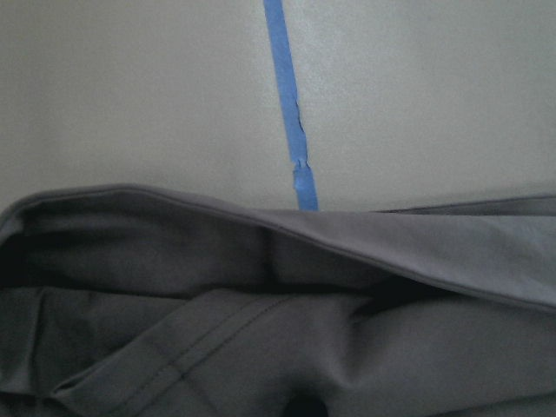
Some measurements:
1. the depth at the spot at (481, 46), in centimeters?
about 23.4cm
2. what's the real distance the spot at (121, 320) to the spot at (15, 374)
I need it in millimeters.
about 43mm
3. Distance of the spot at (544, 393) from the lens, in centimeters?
about 18.3cm
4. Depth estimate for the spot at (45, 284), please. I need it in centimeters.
about 17.4cm
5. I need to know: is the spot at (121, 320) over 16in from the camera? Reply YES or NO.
NO
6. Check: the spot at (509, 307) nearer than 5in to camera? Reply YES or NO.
NO
